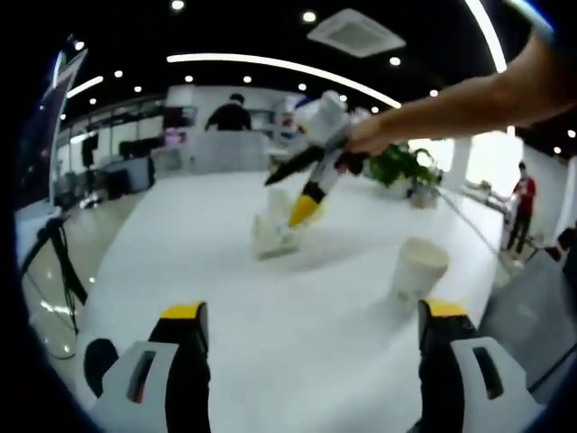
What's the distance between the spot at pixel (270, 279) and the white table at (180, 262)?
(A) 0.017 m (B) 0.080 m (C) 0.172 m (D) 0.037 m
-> (C)
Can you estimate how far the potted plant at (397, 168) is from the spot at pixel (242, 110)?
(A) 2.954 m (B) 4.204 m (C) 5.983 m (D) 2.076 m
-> (D)
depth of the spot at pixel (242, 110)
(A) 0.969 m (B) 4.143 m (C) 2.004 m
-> (C)
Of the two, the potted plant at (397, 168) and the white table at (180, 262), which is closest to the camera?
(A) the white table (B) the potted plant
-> (A)
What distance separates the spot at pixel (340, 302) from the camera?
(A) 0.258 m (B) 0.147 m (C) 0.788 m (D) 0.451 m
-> (A)
